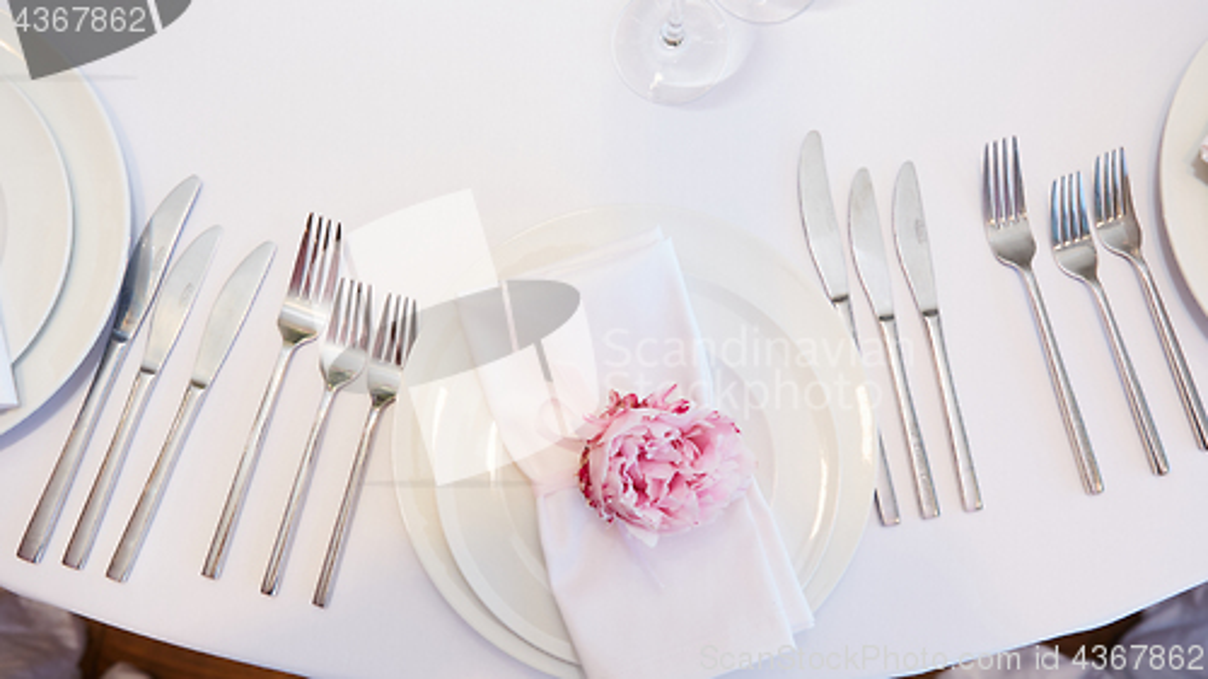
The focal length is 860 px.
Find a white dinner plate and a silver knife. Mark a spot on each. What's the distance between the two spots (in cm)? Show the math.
White dinner plate: pixel (786, 436), depth ~ 49.2 cm
Silver knife: pixel (837, 276), depth ~ 53.6 cm
Offset in the image plane ~ 10.3 cm
Depth offset = 53.6 - 49.2 = 4.4 cm
Straight-line distance = sqrt(offset in the image plane**2 + depth offset**2) = sqrt(10.3**2 + 4.4**2) = 11.2 cm
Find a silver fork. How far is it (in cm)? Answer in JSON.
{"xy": [293, 334], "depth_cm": 51.1}
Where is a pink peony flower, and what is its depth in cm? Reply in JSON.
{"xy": [663, 465], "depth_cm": 42.0}
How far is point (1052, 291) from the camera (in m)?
0.55
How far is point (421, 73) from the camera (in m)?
0.56
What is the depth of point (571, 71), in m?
0.56
